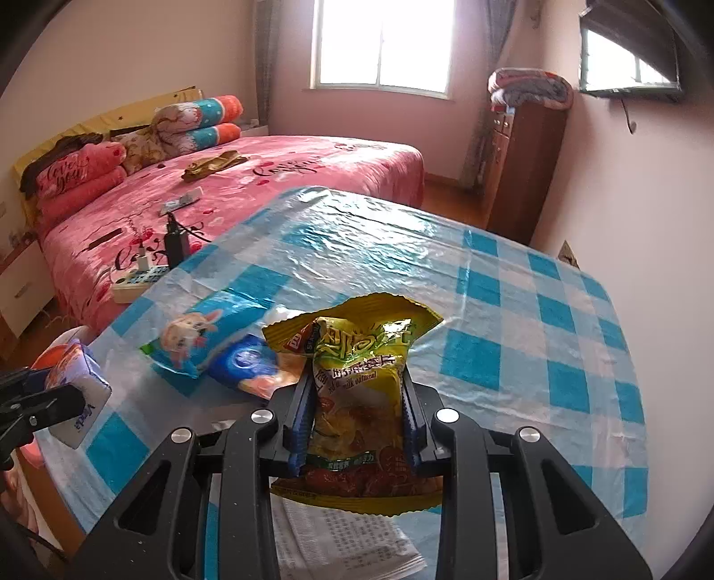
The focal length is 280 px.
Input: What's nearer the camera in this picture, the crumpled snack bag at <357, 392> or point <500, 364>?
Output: crumpled snack bag at <357, 392>
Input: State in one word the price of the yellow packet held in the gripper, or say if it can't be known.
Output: Unknown
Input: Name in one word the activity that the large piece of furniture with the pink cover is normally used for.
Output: Sleeping
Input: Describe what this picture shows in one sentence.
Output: A black gripper holds a yellow snack packet above a table with a blue and white checked cover, in a bedroom with a pink-covered bed, a window and a wall-mounted screen.
